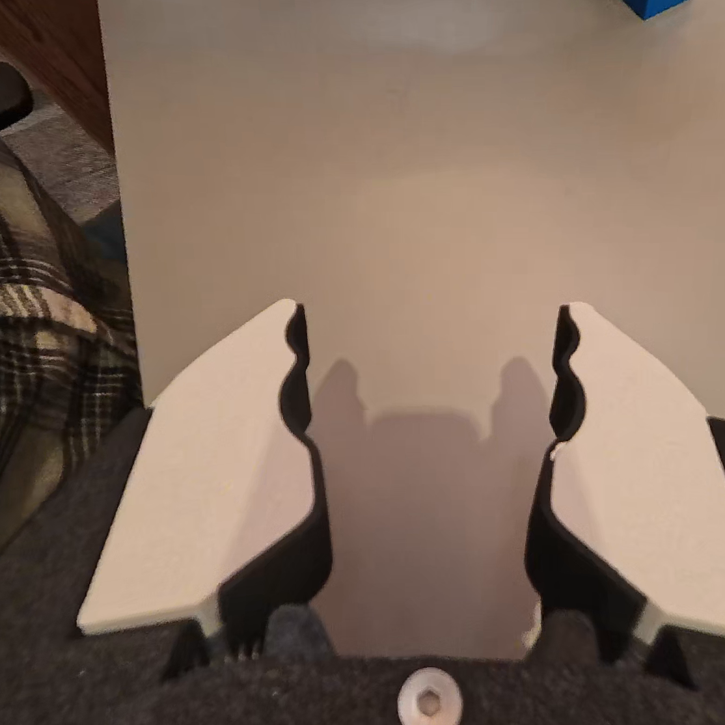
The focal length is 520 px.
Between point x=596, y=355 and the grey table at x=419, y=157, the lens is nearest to point x=596, y=355.
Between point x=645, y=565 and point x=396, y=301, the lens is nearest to point x=645, y=565.
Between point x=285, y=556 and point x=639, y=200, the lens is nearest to point x=285, y=556.
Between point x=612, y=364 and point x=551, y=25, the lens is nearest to point x=612, y=364.
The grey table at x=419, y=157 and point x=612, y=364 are 8 in apart.
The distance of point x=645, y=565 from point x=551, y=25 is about 12 in.
